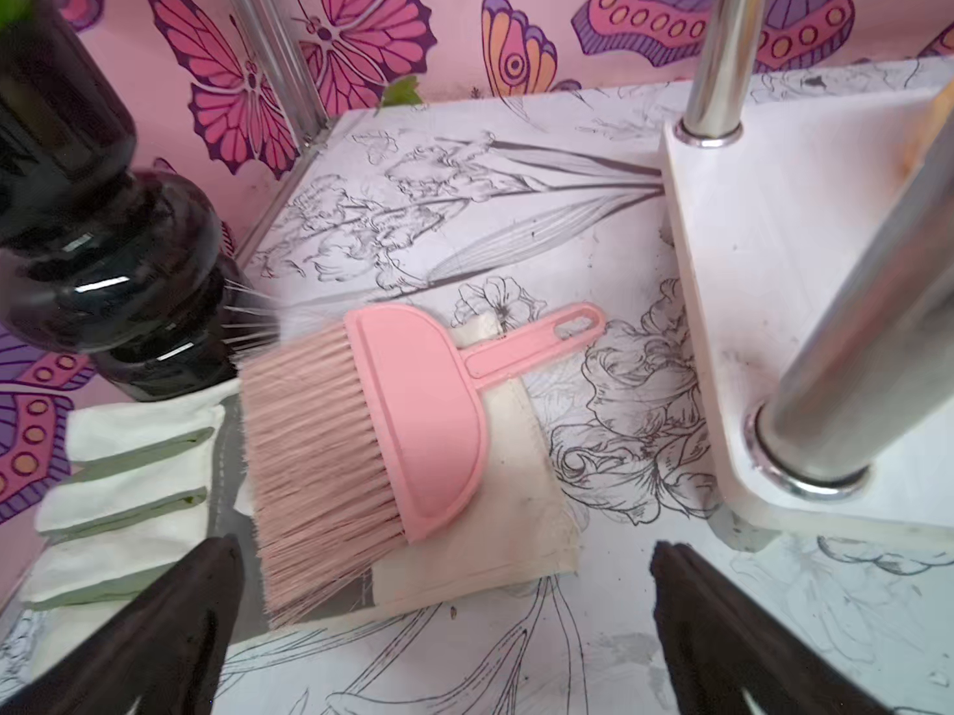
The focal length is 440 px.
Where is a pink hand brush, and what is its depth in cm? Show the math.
Position in the image: (365, 426)
Opposite edges: (344, 322), (462, 509)
Apparent size = sqrt((462 - 344)^2 + (509 - 322)^2) = 221 px
Actual size: about 11.2 cm
Distance from the camera = focal length * actual size / apparent size = 440 * 11.2 / 221 = 22.3 cm
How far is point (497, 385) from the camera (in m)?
0.222
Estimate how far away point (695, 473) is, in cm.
18.5
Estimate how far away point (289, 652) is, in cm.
17.6
